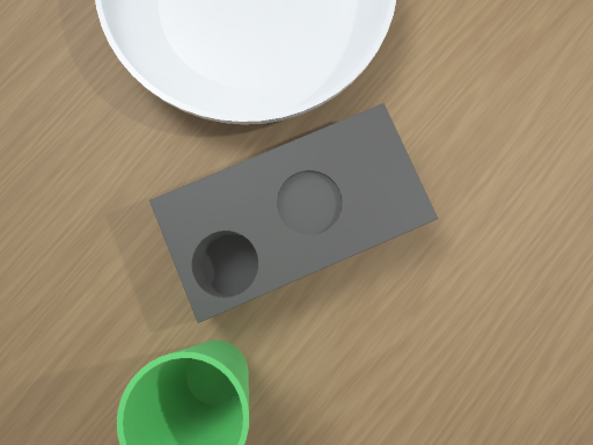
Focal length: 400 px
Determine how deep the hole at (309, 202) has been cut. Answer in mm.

4 millimeters.

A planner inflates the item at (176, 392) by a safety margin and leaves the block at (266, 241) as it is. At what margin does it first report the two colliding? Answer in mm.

13 millimeters.

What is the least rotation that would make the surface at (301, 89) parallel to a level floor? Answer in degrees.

22 deg.

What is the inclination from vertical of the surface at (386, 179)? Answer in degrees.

90 deg.

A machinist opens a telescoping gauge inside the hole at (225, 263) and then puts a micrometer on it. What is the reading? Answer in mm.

43 millimeters.

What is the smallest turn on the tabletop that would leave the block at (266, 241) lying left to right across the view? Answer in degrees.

23 deg.

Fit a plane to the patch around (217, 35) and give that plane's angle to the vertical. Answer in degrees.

90 deg.

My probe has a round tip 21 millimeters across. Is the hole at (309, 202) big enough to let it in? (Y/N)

Y.

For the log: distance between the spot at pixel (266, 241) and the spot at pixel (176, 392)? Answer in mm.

114 millimeters.

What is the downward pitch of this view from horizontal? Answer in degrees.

84 deg.

